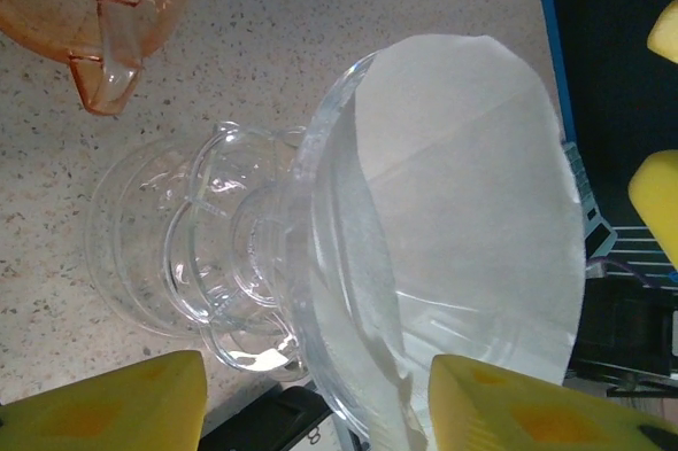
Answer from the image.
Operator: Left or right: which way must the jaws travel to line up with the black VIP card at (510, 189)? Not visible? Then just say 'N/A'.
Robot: N/A
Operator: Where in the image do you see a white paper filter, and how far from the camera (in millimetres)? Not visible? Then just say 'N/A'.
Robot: (460, 168), 139 mm
